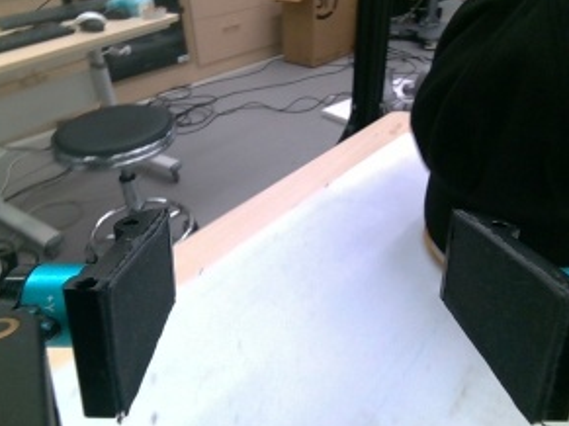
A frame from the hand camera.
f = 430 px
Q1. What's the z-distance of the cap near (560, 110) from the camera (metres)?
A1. 0.268

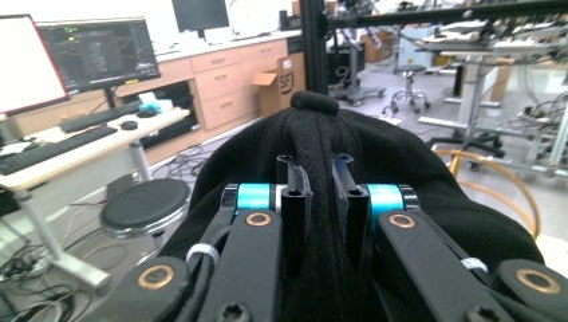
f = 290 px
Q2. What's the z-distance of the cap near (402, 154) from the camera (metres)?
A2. 0.161

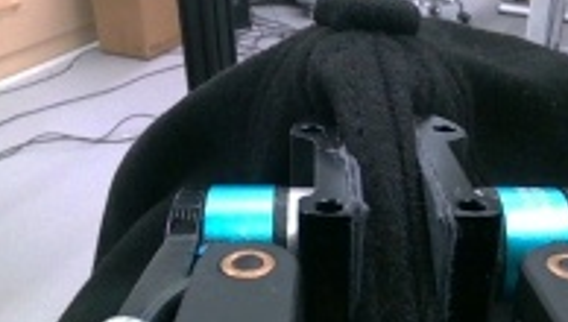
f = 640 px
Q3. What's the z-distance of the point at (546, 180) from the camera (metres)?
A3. 0.155

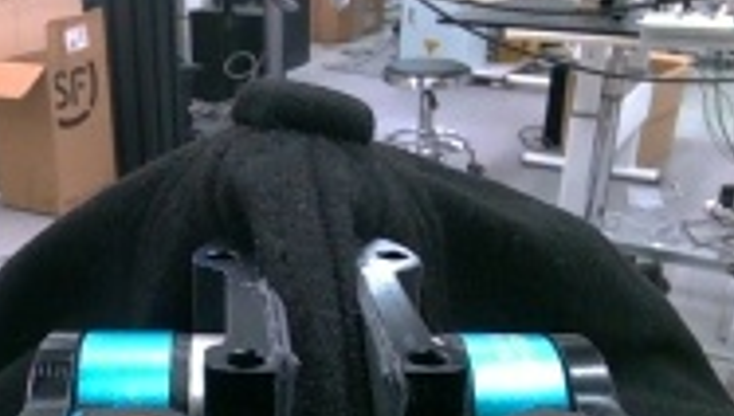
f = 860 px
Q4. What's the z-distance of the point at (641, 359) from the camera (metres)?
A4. 0.159

